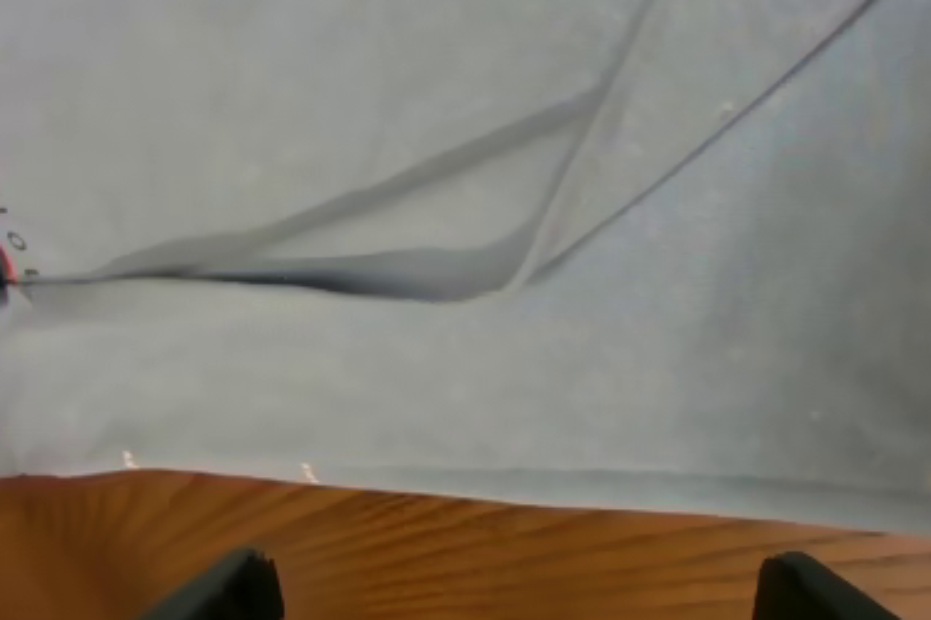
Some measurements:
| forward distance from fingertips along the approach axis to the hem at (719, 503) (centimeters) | 11 |
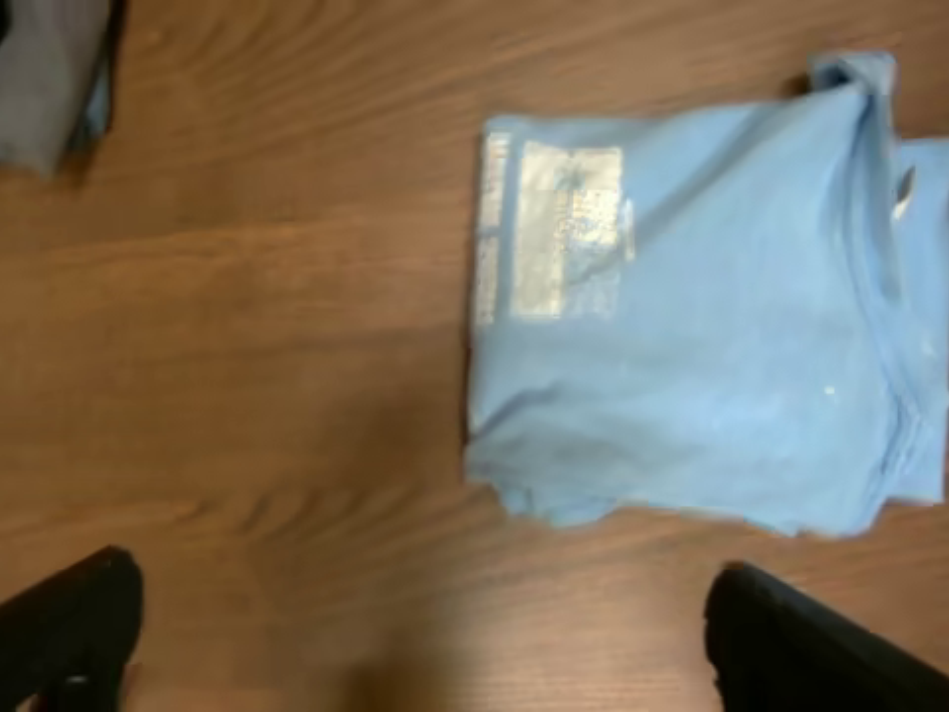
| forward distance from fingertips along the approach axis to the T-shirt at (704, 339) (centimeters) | 23 |
